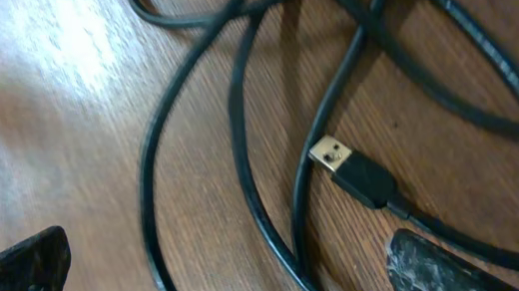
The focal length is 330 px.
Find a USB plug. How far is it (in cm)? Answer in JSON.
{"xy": [363, 178], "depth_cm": 12.2}
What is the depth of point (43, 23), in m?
0.196
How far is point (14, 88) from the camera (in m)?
0.198
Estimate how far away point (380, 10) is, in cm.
13.2
